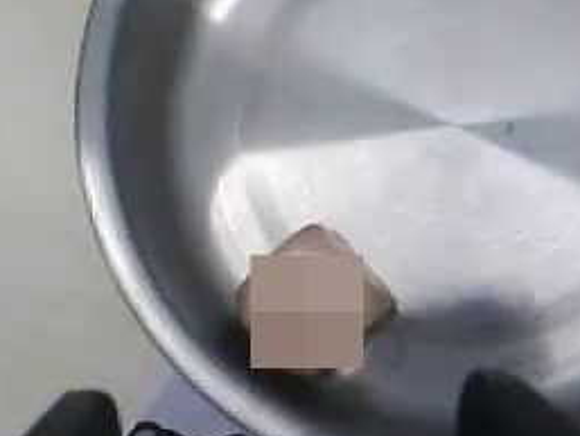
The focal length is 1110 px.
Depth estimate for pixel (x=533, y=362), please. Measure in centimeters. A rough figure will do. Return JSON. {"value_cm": 28}
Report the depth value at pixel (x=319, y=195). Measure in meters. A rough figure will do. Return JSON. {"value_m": 0.30}
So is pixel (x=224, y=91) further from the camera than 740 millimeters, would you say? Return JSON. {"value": false}
